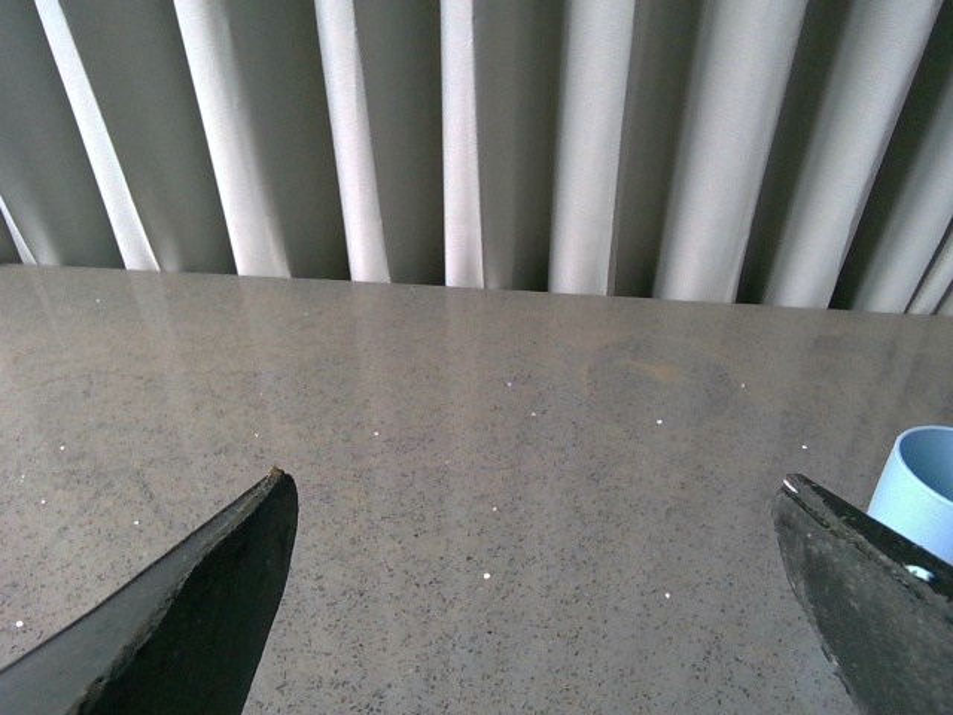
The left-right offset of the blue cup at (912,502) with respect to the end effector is 22.2 cm to the right.
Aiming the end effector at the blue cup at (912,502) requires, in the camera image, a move down.
